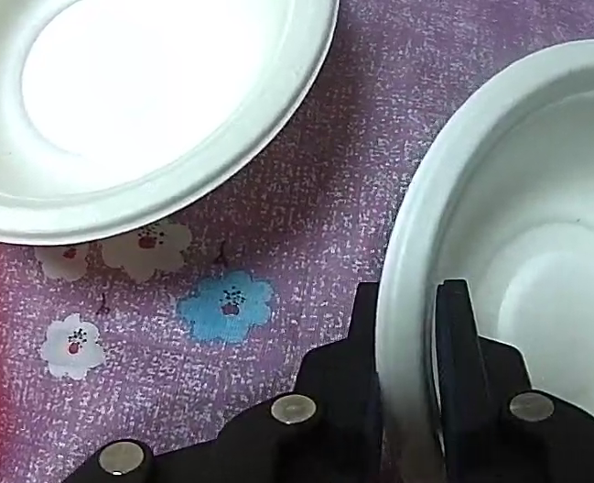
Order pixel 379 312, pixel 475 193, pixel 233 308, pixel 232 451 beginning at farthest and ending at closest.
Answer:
pixel 233 308 → pixel 475 193 → pixel 379 312 → pixel 232 451

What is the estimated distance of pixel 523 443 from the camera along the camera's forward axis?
7.4 centimetres

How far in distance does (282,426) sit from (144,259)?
0.271 feet

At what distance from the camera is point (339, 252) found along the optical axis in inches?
6.12

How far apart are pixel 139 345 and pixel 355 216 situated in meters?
0.070

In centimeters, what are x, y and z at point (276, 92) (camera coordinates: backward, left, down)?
(-12.1, 0.5, -3.2)

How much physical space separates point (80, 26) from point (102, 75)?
2.2 cm

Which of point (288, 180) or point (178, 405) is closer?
point (178, 405)

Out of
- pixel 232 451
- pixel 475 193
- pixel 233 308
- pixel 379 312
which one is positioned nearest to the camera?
pixel 232 451

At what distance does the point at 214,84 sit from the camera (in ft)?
0.523

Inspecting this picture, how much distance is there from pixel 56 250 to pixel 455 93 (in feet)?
0.435

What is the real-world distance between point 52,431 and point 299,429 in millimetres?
88

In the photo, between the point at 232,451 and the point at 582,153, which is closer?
the point at 232,451

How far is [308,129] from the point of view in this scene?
165 millimetres

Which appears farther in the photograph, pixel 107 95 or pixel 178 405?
pixel 107 95

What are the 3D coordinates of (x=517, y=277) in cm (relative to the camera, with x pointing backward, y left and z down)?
(-14.5, -5.9, 1.1)

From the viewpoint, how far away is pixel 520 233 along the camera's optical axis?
0.145 metres

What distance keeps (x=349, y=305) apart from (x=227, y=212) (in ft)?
0.139

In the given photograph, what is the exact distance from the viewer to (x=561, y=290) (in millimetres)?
146

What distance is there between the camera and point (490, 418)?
0.080 m

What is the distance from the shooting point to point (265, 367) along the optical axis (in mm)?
145

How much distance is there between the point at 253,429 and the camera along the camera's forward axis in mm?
83

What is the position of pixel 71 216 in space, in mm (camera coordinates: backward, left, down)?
(-110, 46, -4)
